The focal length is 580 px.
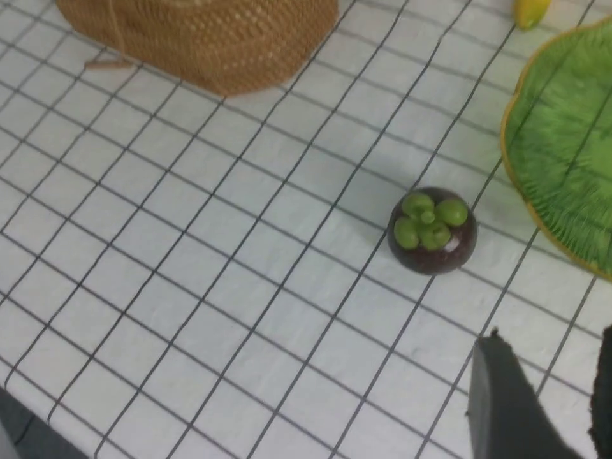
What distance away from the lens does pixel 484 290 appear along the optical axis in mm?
410

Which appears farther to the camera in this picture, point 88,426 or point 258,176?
point 258,176

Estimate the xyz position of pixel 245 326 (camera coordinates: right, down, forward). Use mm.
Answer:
(-45, 73, 433)

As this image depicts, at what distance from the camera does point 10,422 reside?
557 millimetres

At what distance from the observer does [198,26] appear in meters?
0.43

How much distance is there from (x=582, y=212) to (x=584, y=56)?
0.14m

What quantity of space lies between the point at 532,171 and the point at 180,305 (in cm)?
28.9

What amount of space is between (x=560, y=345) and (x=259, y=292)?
217 mm

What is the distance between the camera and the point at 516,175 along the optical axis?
0.42 meters

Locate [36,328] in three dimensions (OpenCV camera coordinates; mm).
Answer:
(-213, 79, 467)

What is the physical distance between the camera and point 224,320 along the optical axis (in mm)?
439

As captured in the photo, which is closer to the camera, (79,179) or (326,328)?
(326,328)

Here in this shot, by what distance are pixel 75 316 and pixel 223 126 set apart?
0.20 m

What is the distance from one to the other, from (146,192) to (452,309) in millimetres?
273

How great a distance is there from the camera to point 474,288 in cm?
41.2

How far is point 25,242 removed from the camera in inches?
19.84

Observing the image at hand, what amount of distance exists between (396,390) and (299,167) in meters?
0.20

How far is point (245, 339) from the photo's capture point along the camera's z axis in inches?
16.91

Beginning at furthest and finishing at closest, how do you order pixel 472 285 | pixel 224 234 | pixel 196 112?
pixel 196 112 > pixel 224 234 > pixel 472 285

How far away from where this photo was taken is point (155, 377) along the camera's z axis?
1.414 ft

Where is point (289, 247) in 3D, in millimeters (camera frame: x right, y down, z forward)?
(-13, 14, 454)

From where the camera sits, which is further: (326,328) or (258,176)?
(258,176)

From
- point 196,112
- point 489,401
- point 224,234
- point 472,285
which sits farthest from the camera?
point 196,112
